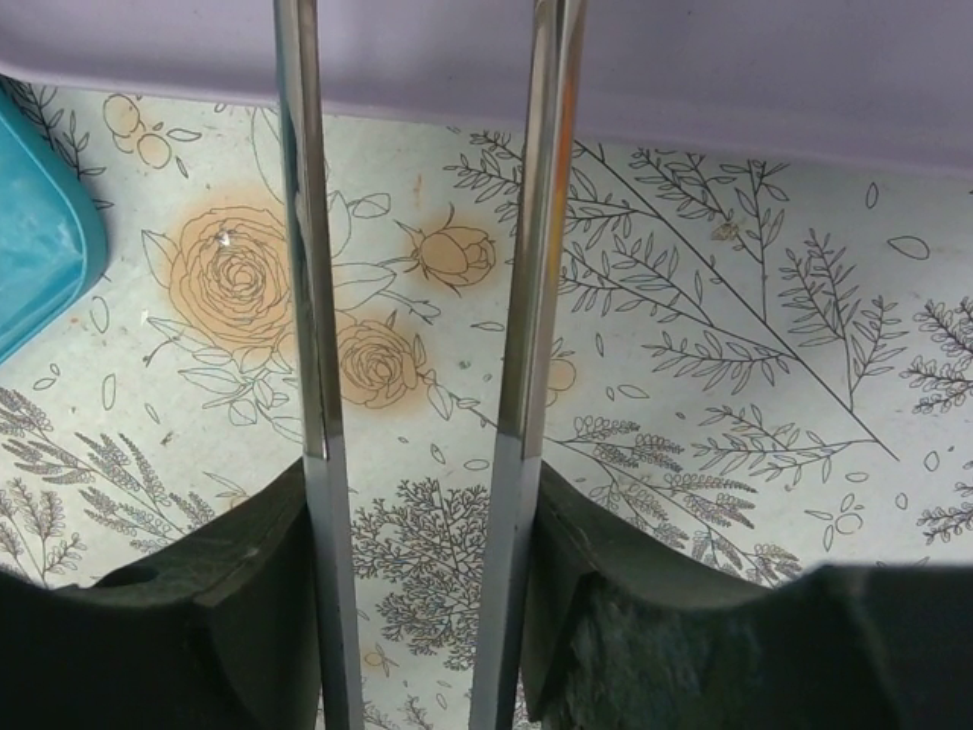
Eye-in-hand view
Along the camera's viewing axis, the lilac tray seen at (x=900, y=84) is 143mm out.
The lilac tray lies to the gripper's right.
